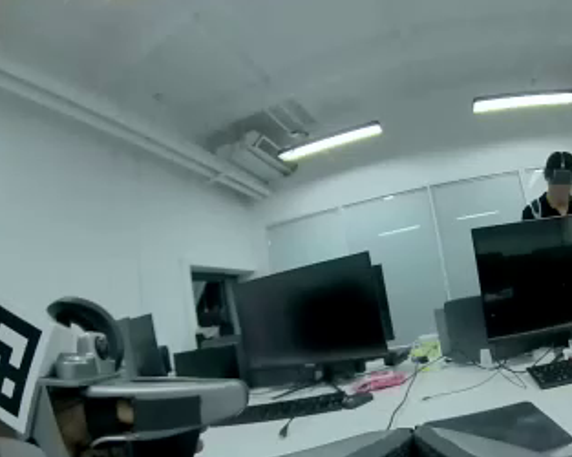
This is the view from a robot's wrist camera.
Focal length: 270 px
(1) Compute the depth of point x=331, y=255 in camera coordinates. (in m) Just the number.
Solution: 3.63
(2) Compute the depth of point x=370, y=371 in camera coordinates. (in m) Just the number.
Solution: 0.94
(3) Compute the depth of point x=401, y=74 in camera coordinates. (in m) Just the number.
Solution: 3.00
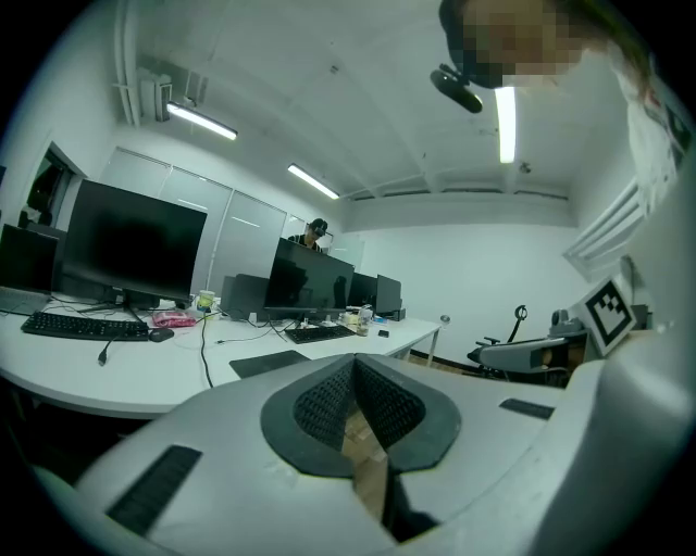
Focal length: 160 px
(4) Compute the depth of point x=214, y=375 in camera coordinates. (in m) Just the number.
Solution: 0.31
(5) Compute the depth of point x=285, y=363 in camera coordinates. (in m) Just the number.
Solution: 0.48
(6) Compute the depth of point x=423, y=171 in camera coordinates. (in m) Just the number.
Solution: 2.61
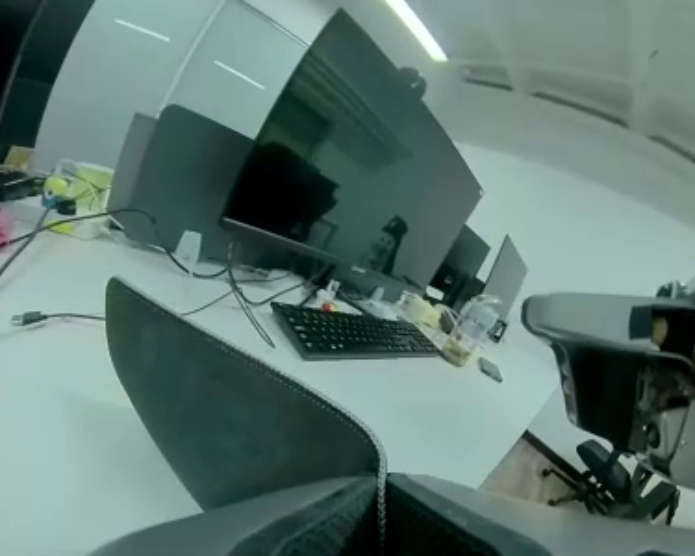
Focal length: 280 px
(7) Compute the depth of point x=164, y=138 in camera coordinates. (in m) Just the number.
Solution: 0.41
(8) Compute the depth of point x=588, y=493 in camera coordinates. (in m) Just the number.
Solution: 1.23
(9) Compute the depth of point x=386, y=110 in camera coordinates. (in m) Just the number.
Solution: 0.47
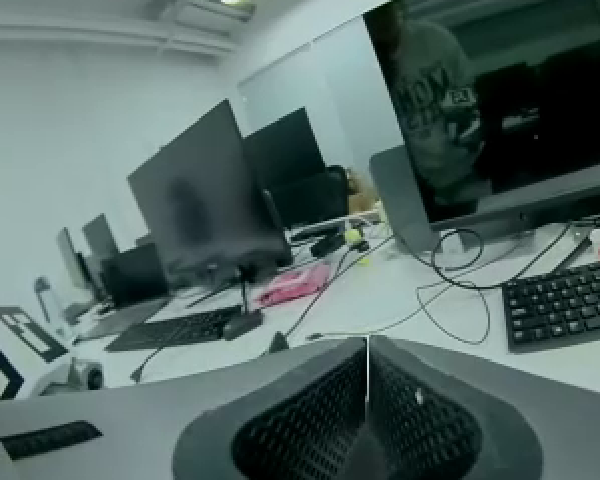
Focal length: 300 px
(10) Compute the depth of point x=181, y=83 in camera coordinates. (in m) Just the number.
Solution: 3.28
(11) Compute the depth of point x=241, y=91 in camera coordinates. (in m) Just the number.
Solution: 3.54
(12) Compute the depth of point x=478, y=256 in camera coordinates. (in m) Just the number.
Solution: 0.50
